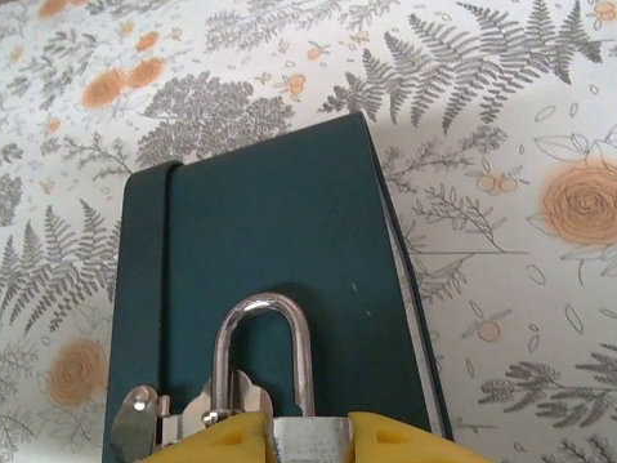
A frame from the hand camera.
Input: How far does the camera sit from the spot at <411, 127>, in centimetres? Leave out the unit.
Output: 29.0
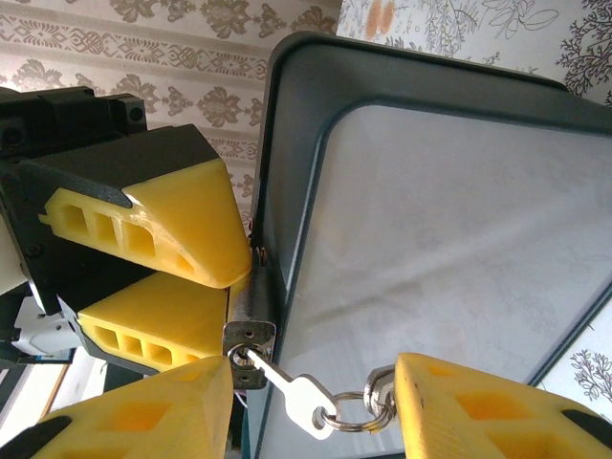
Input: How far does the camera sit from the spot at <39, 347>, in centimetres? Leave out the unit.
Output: 39.0
